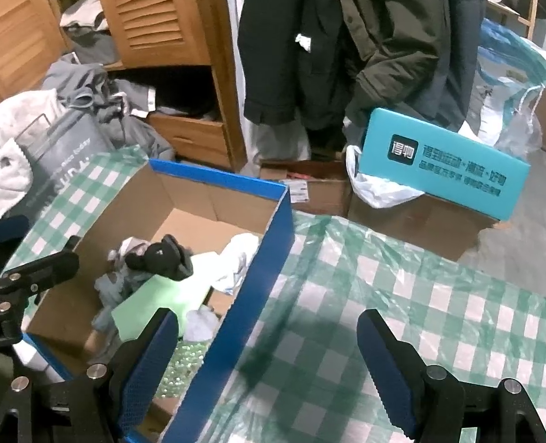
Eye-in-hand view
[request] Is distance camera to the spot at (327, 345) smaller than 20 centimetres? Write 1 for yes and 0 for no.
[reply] 0
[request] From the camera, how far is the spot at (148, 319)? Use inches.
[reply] roughly 11.9 inches
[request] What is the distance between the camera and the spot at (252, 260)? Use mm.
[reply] roughly 262 millimetres
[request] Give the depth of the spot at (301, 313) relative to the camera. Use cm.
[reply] roughly 33.3 centimetres
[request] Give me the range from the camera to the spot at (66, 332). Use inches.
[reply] roughly 11.7 inches
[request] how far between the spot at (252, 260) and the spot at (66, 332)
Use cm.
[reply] roughly 28.5 centimetres
